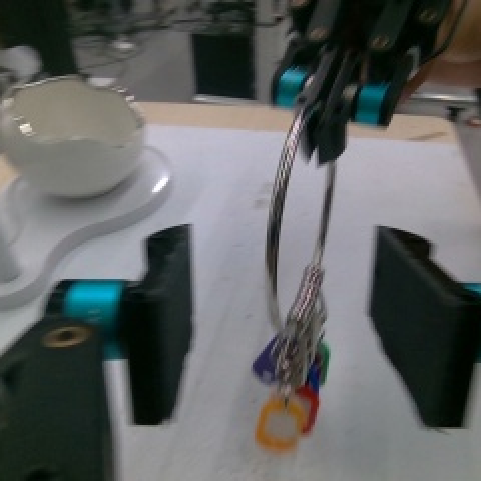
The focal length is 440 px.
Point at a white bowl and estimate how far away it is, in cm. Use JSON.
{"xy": [53, 149], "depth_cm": 36.6}
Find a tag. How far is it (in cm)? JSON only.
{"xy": [277, 443], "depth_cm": 24.5}
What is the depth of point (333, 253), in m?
0.379
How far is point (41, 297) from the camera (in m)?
0.352
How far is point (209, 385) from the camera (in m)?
0.285
